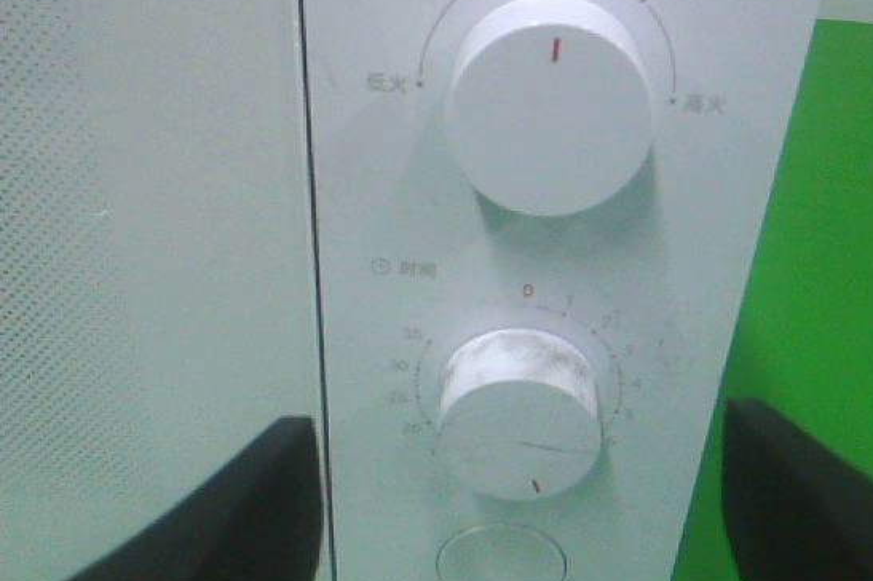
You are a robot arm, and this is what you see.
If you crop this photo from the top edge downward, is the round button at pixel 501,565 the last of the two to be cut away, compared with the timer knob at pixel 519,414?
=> Yes
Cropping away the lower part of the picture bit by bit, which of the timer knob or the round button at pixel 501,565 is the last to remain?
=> The timer knob
